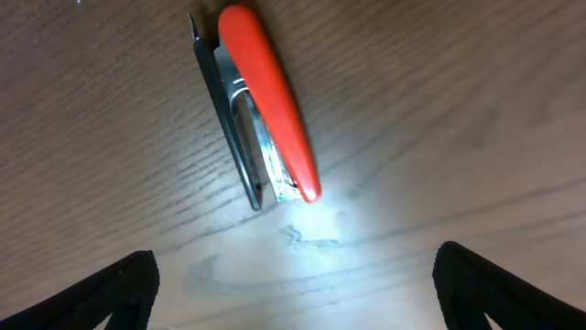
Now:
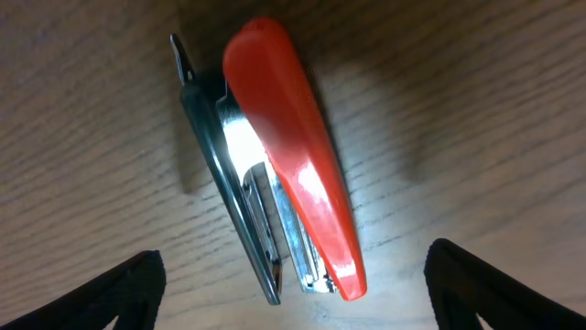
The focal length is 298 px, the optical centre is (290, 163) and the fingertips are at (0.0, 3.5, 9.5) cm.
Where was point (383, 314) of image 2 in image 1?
[342, 234]
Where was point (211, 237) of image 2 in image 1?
[210, 168]
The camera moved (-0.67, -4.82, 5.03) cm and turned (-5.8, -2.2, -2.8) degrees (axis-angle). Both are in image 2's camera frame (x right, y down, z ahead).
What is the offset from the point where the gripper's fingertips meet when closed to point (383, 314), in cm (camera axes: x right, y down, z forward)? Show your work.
Match in image 1: (342, 234)
Lens distortion: small
With the camera's turn undone = (342, 234) rotated by (5.8, 2.2, 2.8) degrees = (350, 206)
Disparity in y = 206 − 314 = -108 px
Pixels from centre = 206 − 163 = 43 px
Depth = (focal length × move down − pixels from centre × move ahead) / disparity = (298 × (-4.82) − 43 × 5.03) / (-108) = (-1436.36 − 216.29) / (-108) = -1652.65 / (-108) = 15.3 cm
Right of the camera = (x − centre x) × depth / focal length = (383 − 290) × 15.3 / 298 = 4.8 cm
Down from the camera = (y − centre y) × depth / focal length = (314 − 163) × 15.3 / 298 = 7.8 cm
From the fingertips = (right, down, depth) − fingertips = (4.8, 7.8, 15.3) − (0.0, 3.5, 9.5) = (4.8, 4.3, 5.8) cm
Would closing now pinch that exact spot? no
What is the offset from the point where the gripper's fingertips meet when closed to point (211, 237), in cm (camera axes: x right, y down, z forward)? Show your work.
Match in image 1: (210, 168)
Lens distortion: small
With the camera's turn undone = (210, 168) rotated by (5.8, 2.2, 2.8) degrees = (222, 134)
Disparity in y = 134 − 237 = -103 px
Pixels from centre = 134 − 163 = -29 px
Depth = (focal length × move down − pixels from centre × move ahead) / disparity = (298 × (-4.82) − (-29) × 5.03) / (-103) = (-1436.36 − (-145.87)) / (-103) = -1290.49 / (-103) = 12.5 cm
Right of the camera = (x − centre x) × depth / focal length = (211 − 290) × 12.5 / 298 = -3.3 cm
Down from the camera = (y − centre y) × depth / focal length = (237 − 163) × 12.5 / 298 = 3.1 cm
From the fingertips = (right, down, depth) − fingertips = (-3.3, 3.1, 12.5) − (0.0, 3.5, 9.5) = (-3.3, -0.4, 3.0) cm
Would closing now pinch that exact spot? no
